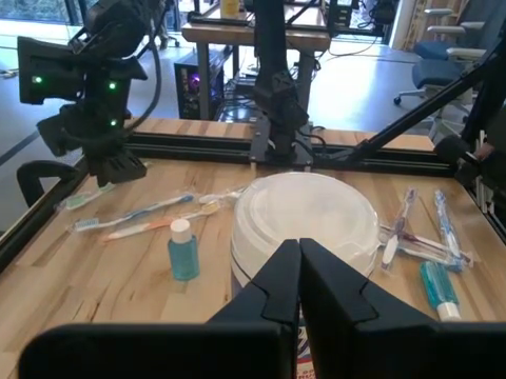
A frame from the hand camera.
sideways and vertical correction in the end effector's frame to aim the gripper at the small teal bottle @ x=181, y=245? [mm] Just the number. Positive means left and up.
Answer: [116, -143]
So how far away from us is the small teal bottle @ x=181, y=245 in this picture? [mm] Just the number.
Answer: 407
